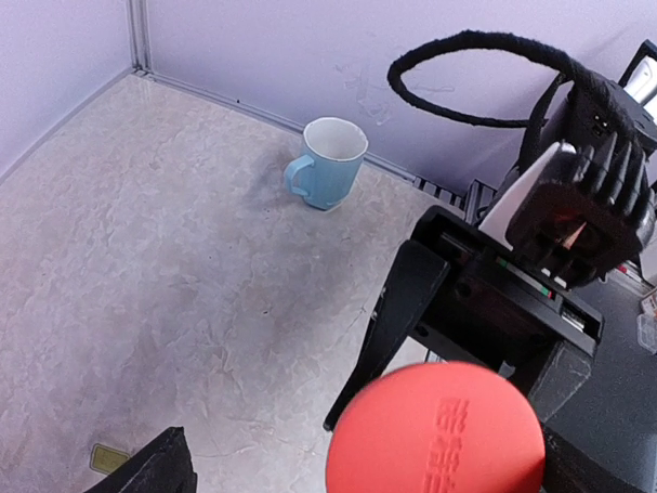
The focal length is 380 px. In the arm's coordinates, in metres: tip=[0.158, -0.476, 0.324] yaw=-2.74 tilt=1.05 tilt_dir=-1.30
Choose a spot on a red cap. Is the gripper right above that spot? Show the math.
Red cap: at (438, 441)
Spot straight below the gripper: (352, 450)
Error right in the image ~ 0.013 m
Error up in the image ~ -0.001 m
Image right, in the arm's axes = (cos(yaw), sin(yaw)) = (cos(-2.74), sin(-2.74)) = (-0.920, -0.391)
Image up, in the arm's axes = (-sin(yaw), cos(yaw)) = (0.391, -0.920)
Move = error right * image right + error up * image up = 0.013 * (-0.920, -0.391) + (-0.001) * (0.391, -0.920) = (-0.012, -0.004) m
New position = tip + move = (0.158, -0.476) + (-0.012, -0.004) = (0.146, -0.480) m
Distance to move = sqrt((-0.012)**2 + (-0.004)**2) = 0.013 m
Lined up (within 0.02 m)? 0.013 < 0.02, so yes
